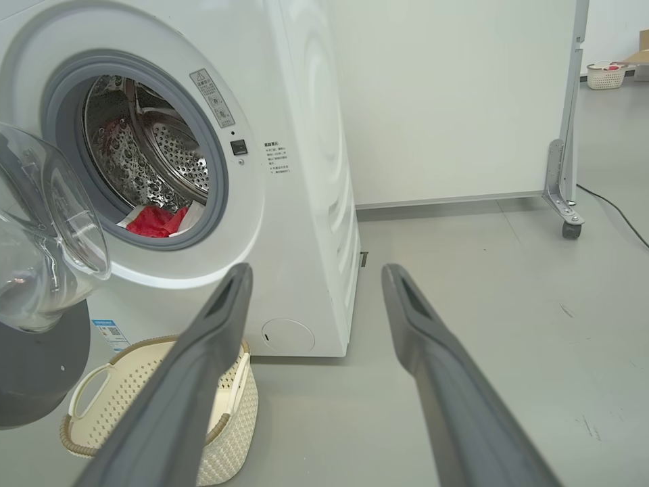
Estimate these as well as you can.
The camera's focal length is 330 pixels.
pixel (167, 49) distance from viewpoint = 387 mm
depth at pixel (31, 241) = 322 mm
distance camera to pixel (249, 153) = 453 mm
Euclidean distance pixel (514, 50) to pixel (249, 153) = 732 mm
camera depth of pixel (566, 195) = 989 mm
